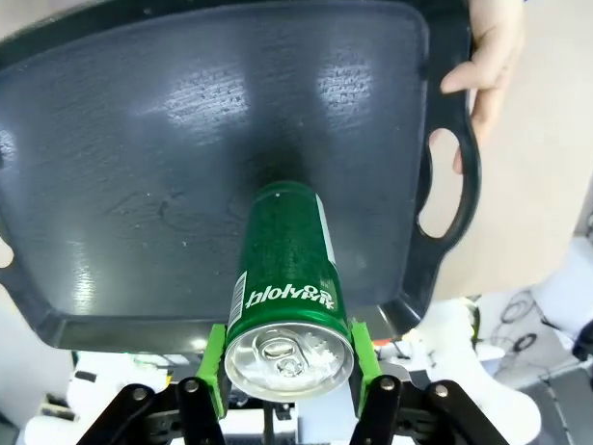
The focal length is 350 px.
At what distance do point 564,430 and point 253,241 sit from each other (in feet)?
11.940

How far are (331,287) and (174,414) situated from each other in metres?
0.074

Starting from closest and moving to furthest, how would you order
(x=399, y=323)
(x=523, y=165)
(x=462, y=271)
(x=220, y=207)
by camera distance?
1. (x=220, y=207)
2. (x=399, y=323)
3. (x=523, y=165)
4. (x=462, y=271)

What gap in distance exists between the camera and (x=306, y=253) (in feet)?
0.488

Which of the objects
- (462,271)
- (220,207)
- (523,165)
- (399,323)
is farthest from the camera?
(462,271)

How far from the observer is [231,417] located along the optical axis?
0.946 meters

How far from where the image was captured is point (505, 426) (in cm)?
47.5

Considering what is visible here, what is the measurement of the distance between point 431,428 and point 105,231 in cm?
28.9

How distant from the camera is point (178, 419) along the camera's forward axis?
0.306 ft

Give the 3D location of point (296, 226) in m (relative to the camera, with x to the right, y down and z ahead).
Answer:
(0.000, 0.002, 0.169)

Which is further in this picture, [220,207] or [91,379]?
[91,379]

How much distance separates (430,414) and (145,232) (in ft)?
0.870

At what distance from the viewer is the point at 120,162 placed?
0.252m

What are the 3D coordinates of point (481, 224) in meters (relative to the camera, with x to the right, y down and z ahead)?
(0.287, 0.002, 0.495)

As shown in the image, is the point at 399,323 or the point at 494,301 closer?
the point at 399,323

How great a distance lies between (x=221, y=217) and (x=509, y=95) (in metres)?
0.391

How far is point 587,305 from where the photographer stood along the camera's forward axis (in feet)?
4.477

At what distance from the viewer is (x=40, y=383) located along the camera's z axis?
7.852 feet

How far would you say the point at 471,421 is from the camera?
8.0 centimetres

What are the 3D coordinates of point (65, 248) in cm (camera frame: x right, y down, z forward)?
(-21.9, 2.4, 28.2)

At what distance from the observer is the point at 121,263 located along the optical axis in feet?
0.977

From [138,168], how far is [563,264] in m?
2.164

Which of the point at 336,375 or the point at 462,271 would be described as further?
the point at 462,271
